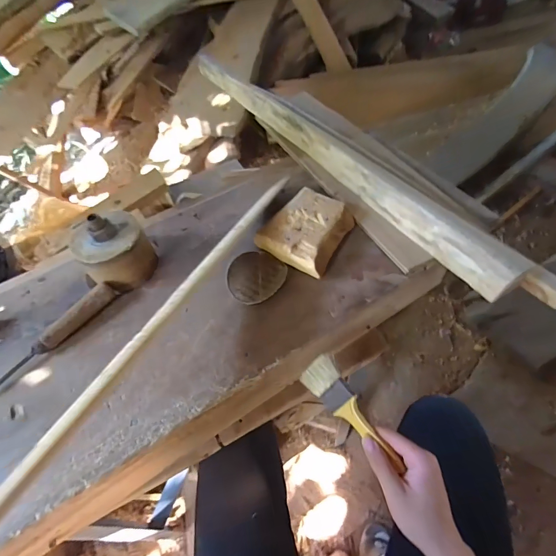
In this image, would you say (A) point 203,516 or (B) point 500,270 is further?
(A) point 203,516

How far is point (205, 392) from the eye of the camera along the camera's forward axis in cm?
44.2

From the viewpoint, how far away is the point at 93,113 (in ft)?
6.773

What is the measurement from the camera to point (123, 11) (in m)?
1.876

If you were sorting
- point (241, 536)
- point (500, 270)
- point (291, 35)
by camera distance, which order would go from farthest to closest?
point (291, 35) > point (241, 536) > point (500, 270)

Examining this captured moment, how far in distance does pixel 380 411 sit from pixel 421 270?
72.3cm

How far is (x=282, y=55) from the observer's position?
208.0cm

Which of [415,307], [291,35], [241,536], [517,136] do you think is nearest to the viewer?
[241,536]

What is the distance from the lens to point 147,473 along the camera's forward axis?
484 mm

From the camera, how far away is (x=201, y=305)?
0.507 metres

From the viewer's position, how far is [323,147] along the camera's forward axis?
0.633m

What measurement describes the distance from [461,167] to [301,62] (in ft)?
3.865

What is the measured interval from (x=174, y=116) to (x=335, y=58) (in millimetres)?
1070

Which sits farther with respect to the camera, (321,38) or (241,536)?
(321,38)

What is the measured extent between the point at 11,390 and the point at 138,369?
6.59 inches

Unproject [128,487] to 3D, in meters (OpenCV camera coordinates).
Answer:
(-0.201, 0.283, 0.480)

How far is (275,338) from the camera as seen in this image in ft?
1.556

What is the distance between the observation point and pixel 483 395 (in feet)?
3.551

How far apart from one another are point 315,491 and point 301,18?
2.411 m

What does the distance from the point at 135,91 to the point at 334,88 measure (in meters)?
1.176

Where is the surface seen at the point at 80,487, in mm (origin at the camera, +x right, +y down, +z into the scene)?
(-218, 232, 394)

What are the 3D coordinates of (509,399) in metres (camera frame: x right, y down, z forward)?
(0.685, 0.361, 1.054)

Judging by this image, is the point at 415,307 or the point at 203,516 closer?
the point at 203,516
